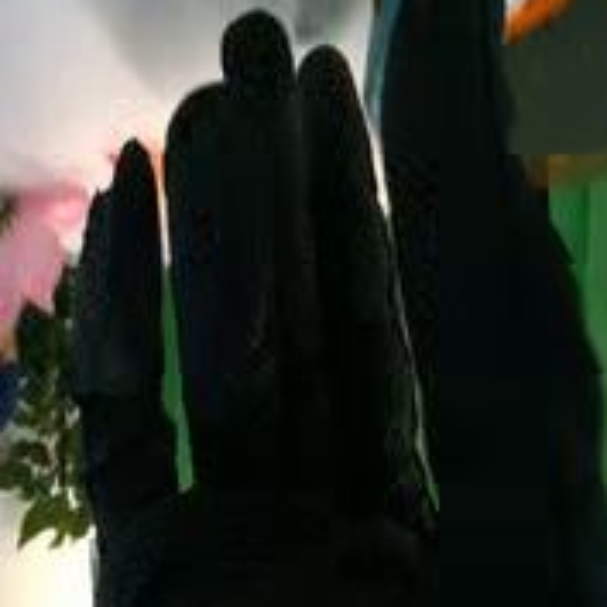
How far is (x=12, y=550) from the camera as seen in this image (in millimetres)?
2486

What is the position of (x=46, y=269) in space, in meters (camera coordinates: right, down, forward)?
(-0.134, -0.010, 0.192)

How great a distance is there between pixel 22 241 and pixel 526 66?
26.1 centimetres

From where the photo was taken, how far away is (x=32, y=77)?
13.0 cm

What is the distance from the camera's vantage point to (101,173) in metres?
0.197

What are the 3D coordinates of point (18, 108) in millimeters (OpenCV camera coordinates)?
(-110, -42, 142)

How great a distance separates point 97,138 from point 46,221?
5.5 centimetres

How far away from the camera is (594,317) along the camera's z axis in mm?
1255

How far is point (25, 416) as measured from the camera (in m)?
2.558

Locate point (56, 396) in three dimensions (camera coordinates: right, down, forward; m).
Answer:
(-1.761, 0.370, 2.629)

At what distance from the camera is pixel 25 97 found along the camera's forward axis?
0.138m

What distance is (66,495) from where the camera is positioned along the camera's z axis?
2.670 meters

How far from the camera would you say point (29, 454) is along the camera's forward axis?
8.387 ft

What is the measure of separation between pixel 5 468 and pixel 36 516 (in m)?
0.274

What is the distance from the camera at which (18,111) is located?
144 mm
